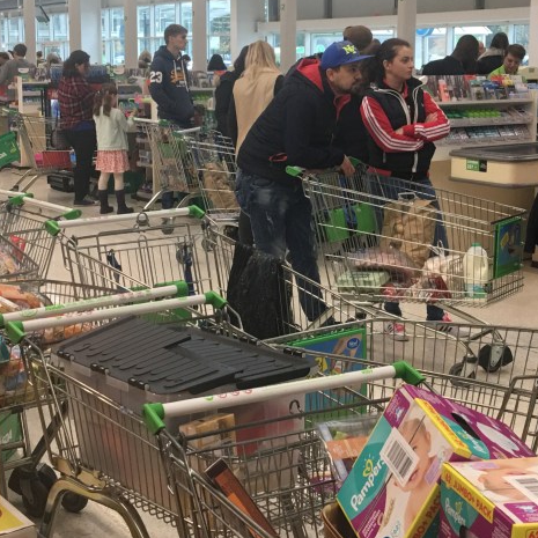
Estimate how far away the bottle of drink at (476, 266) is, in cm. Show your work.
Opposite edges: (476, 242), (475, 296)
True size ≈ 26.4 cm
Size in pixels = √((476 − 475)² + (296 − 242)²) = 54 px
Focal length ≈ 1010 px
Distance = focal length × true size / size in pixels = 1010 × 26.4 / 54 = 493.8 cm
